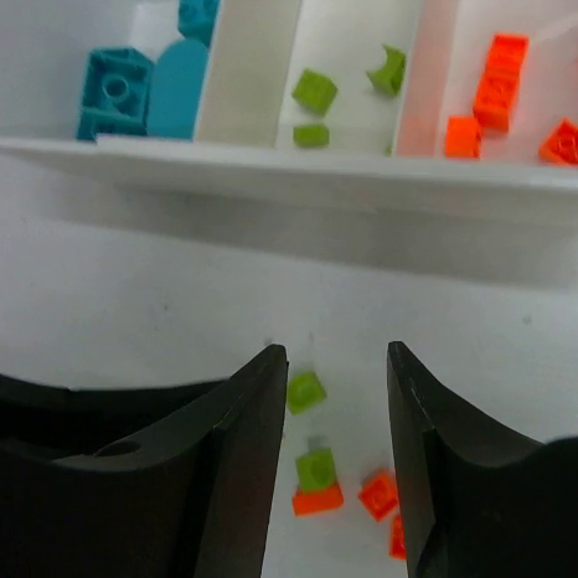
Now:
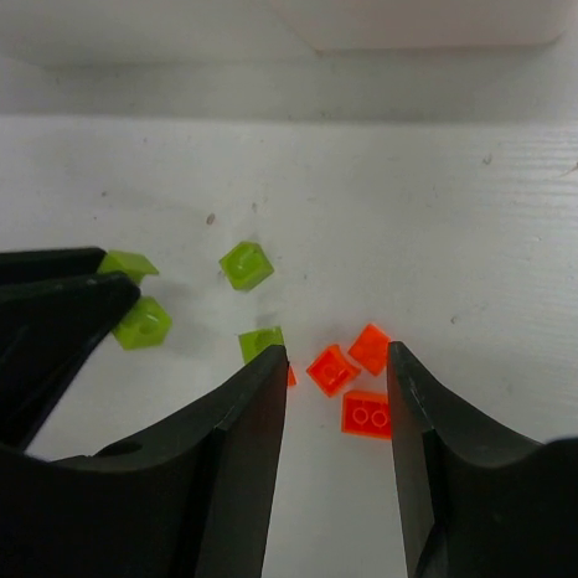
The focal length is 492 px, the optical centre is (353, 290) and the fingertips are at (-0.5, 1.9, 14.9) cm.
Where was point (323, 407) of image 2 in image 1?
[371, 530]
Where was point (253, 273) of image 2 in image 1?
[309, 400]
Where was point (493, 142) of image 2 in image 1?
[532, 304]
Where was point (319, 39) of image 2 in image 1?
[382, 202]
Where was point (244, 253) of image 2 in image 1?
[304, 383]
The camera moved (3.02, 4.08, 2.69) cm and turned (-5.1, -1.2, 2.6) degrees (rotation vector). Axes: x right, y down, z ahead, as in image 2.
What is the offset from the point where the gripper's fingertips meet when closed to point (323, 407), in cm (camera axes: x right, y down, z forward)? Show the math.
Same point in image 1: (371, 530)
Lens distortion: small
Without the rotation = (371, 530) rotated by (5.1, 1.2, -2.6) degrees = (390, 477)
Disparity in y = 477 - 407 = 70 px
Pixels from centre = 477 - 290 = 187 px
Depth = (focal length · move down - pixels from centre · move ahead) / disparity = (492 · 4.08 - 187 · 2.69) / 70 = (2007.36 - 503.03) / 70 = 1504.33 / 70 = 21.5 cm
Right of the camera = (x - centre x) · depth / focal length = (323 - 353) · 21.5 / 492 = -1.3 cm
Down from the camera = (y - centre y) · depth / focal length = (407 - 290) · 21.5 / 492 = 5.1 cm
From the fingertips = (right, down, depth) - fingertips = (-1.3, 5.1, 21.5) - (-0.5, 1.9, 14.9) = (-0.8, 3.2, 6.6) cm
Between the fingers? no
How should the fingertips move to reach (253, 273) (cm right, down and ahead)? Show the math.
Same point in image 1: (309, 400)
Lens distortion: small
Without the rotation = (309, 400) rotated by (5.1, 1.2, -2.6) degrees = (324, 356)
Disparity in y = 356 - 273 = 83 px
Pixels from centre = 356 - 290 = 66 px
Depth = (focal length · move down - pixels from centre · move ahead) / disparity = (492 · 4.08 - 66 · 2.69) / 83 = (2007.36 - 177.54) / 83 = 1829.82 / 83 = 22.0 cm
Right of the camera = (x - centre x) · depth / focal length = (253 - 353) · 22.0 / 492 = -4.5 cm
Down from the camera = (y - centre y) · depth / focal length = (273 - 290) · 22.0 / 492 = -0.8 cm
From the fingertips = (right, down, depth) - fingertips = (-4.5, -0.8, 22.0) - (-0.5, 1.9, 14.9) = (-4.0, -2.7, 7.1) cm
Between the fingers? no
